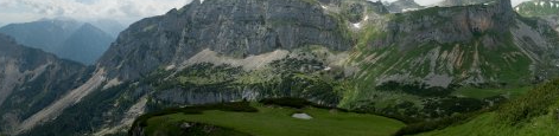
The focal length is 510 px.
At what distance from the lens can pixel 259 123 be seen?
8052cm

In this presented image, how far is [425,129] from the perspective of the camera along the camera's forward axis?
5659 cm

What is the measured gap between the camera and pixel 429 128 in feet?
187

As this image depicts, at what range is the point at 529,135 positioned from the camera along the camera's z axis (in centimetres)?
2862

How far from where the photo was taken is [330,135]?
67822 mm

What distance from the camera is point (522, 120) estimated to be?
31.9 meters

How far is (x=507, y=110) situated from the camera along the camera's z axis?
35234 mm

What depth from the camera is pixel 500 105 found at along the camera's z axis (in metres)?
45.0

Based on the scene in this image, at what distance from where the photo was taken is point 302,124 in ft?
264
